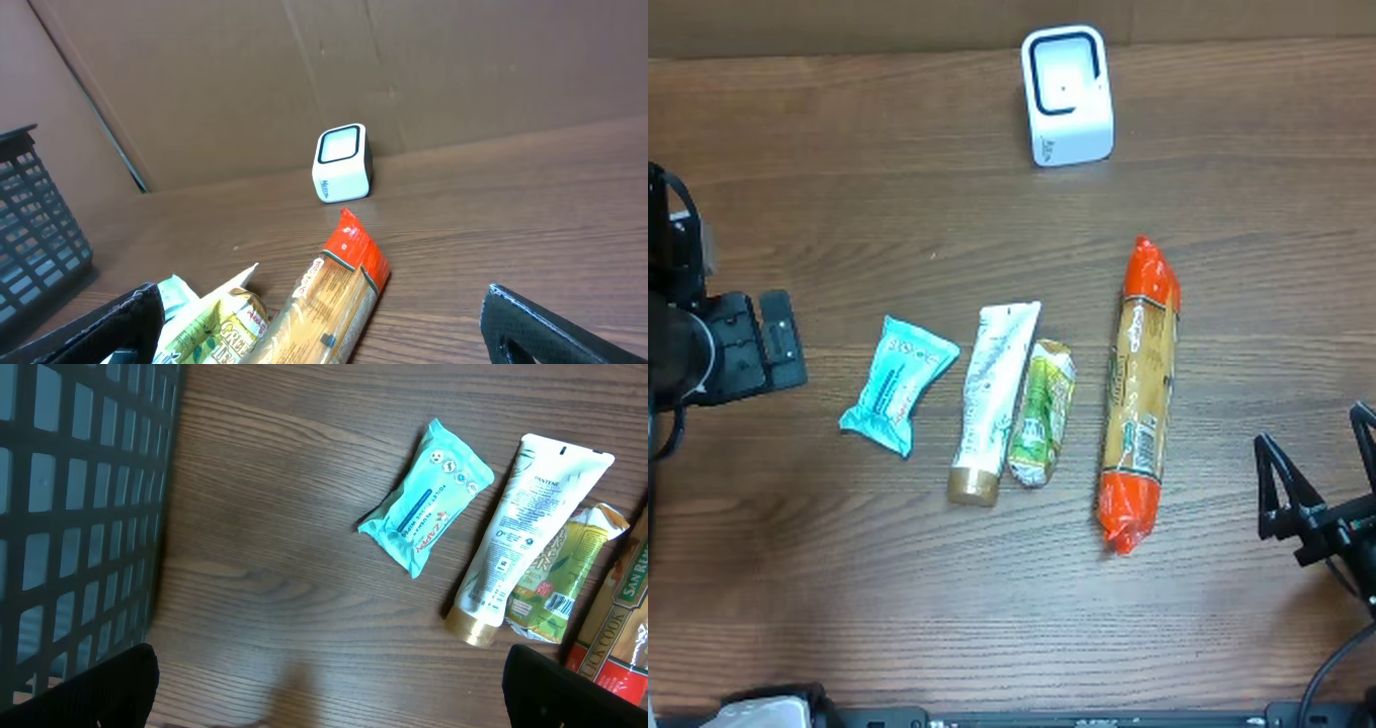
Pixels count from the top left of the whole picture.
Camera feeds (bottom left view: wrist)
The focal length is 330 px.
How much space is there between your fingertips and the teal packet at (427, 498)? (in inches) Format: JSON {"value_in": 10}
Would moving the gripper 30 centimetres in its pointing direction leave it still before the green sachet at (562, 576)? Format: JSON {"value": false}
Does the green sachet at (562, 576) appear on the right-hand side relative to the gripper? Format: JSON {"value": true}
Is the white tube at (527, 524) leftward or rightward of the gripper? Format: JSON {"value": "right"}
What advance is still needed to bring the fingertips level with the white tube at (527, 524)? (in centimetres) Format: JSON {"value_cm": 21}
